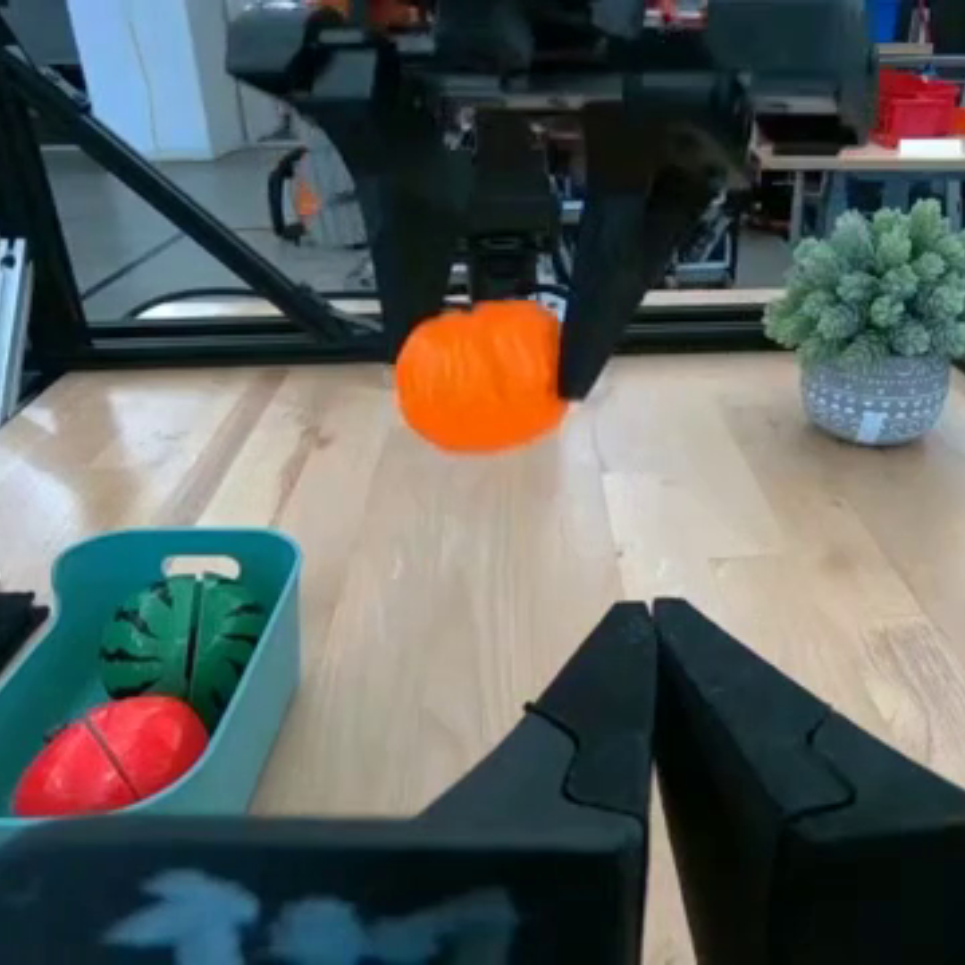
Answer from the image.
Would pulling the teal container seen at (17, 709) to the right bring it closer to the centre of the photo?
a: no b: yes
b: yes

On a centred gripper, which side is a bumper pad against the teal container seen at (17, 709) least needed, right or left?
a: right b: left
a: right

